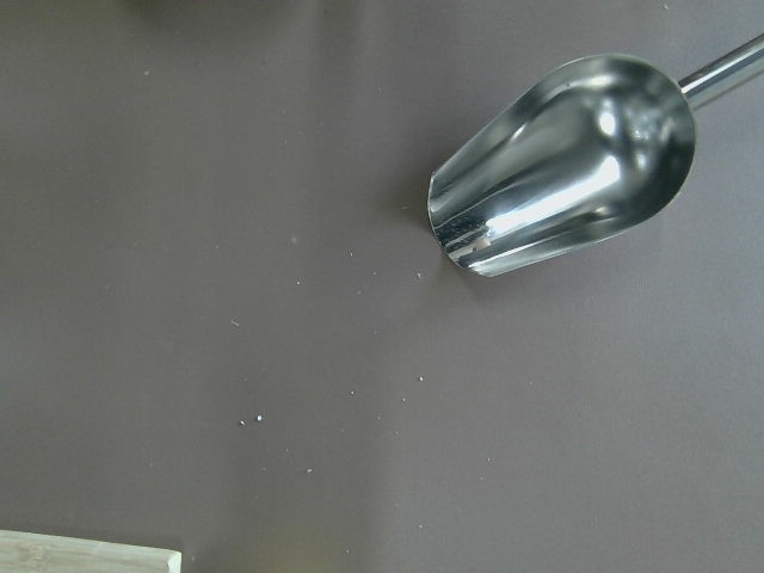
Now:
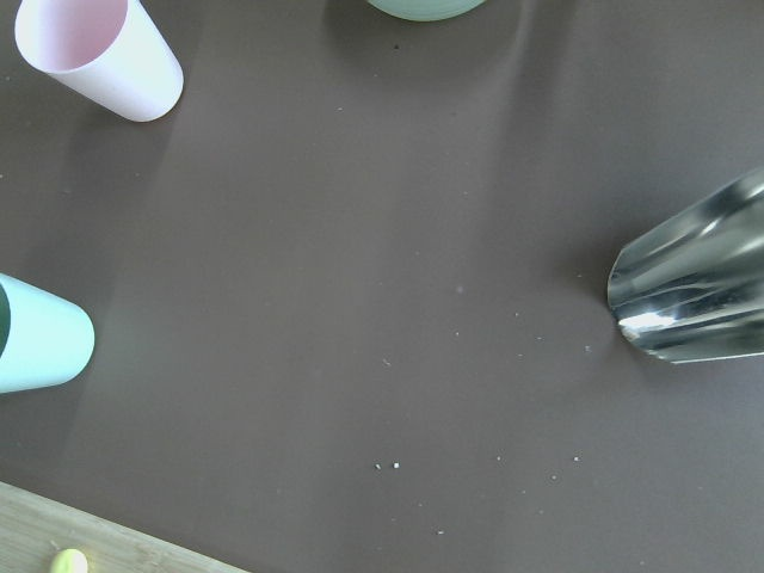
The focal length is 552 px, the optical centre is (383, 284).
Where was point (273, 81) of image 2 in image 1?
[72, 52]
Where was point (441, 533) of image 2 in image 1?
[310, 470]
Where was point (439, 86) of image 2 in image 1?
[244, 35]
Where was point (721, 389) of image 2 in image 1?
[541, 291]
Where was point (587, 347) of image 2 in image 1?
[420, 274]
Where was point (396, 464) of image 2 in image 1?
[260, 417]
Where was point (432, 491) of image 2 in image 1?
[296, 434]
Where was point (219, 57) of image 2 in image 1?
[8, 34]
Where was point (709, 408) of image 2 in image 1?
[533, 310]
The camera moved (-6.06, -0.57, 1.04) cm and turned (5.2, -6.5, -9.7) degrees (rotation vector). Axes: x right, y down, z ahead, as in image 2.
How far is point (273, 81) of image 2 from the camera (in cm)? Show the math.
Same point in image 1: (72, 52)
Lens distortion: small
Corrected for the turn = (72, 52) rotated by (-5.2, 6.5, 9.7) degrees = (194, 79)
Shift in x = 194 - 273 = -79 px
Pixels from centre = 194 - 383 = -189 px
Depth = (focal length * move right - pixels from centre * move ahead) / shift = (552 * (-6.06) - (-189) * 1.04) / (-79) = (-3345.12 - (-196.56)) / (-79) = -3148.56 / (-79) = 39.9 cm
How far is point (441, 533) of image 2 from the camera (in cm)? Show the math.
Same point in image 1: (310, 470)
Lens distortion: small
Corrected for the turn = (310, 470) rotated by (-5.2, 6.5, 9.7) degrees = (336, 515)
Shift in x = 336 - 441 = -105 px
Pixels from centre = 336 - 383 = -47 px
Depth = (focal length * move right - pixels from centre * move ahead) / shift = (552 * (-6.06) - (-47) * 1.04) / (-105) = (-3345.12 - (-48.88)) / (-105) = -3296.24 / (-105) = 31.4 cm
